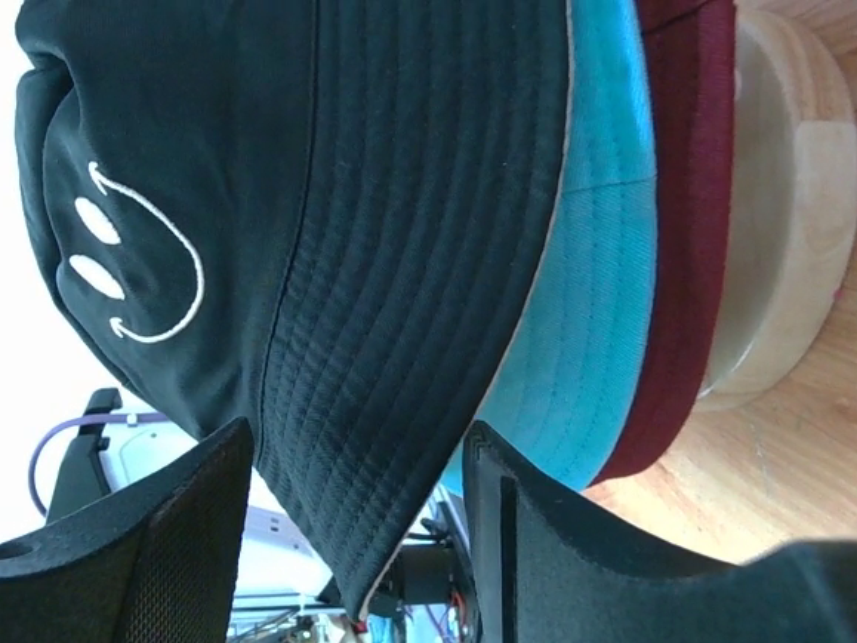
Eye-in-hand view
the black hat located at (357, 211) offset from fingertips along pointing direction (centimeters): 3
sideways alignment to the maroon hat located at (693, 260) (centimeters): right by 7
